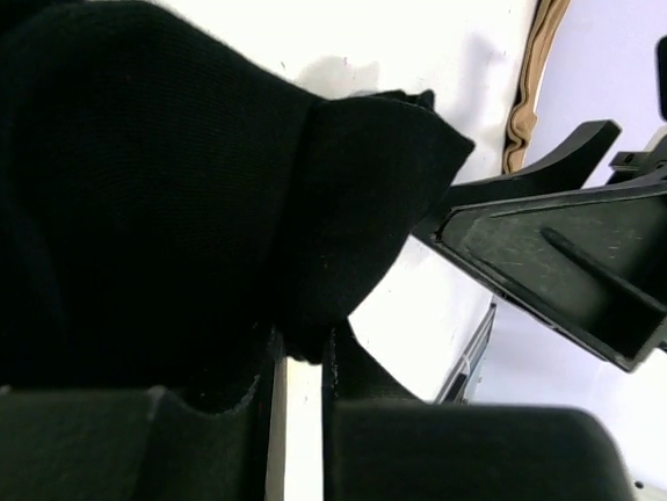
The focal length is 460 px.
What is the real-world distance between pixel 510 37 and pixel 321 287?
32.5 centimetres

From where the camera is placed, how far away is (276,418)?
0.335 ft

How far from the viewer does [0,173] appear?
0.07m

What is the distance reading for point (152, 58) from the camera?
3.28 inches

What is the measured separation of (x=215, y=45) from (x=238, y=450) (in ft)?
0.26

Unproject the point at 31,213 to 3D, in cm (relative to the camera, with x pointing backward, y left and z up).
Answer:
(-7.1, 4.8, 0.6)

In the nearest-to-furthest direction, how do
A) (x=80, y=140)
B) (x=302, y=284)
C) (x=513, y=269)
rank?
(x=80, y=140)
(x=302, y=284)
(x=513, y=269)

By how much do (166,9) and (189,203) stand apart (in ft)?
0.13

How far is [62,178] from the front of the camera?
0.07 m

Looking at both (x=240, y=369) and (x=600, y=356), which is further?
(x=600, y=356)

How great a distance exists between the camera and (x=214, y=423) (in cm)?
4.9

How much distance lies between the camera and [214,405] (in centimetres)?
6.7

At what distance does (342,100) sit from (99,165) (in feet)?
0.25

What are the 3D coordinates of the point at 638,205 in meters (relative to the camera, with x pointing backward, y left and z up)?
(-0.153, -0.103, 0.015)

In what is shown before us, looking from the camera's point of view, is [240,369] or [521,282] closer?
[240,369]

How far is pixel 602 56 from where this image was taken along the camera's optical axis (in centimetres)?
57.4

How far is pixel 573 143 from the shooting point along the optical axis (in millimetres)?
226

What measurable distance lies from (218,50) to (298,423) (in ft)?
0.53

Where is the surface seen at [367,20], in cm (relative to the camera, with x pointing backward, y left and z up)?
(-16.5, -1.2, 8.4)

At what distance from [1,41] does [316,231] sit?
0.09 metres

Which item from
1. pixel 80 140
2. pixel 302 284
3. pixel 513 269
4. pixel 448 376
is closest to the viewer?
pixel 80 140

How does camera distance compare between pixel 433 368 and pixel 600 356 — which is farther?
pixel 433 368

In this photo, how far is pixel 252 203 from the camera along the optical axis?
120mm
